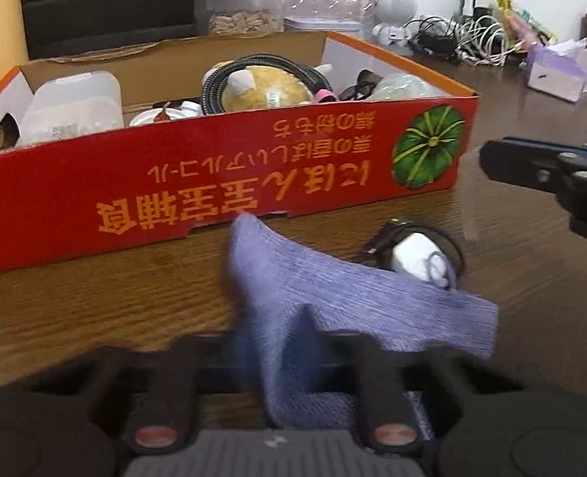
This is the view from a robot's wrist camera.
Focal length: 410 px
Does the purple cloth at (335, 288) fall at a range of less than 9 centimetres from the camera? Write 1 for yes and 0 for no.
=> 0
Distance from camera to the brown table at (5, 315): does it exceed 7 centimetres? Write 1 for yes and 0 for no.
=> 1
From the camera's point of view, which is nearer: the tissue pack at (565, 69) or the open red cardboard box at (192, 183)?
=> The open red cardboard box.
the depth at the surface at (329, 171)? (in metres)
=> About 0.228 metres from the camera.
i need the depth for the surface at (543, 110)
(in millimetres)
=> The camera is 485 millimetres from the surface at (543, 110).
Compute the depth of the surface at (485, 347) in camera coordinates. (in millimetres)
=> I'd say 160 millimetres.
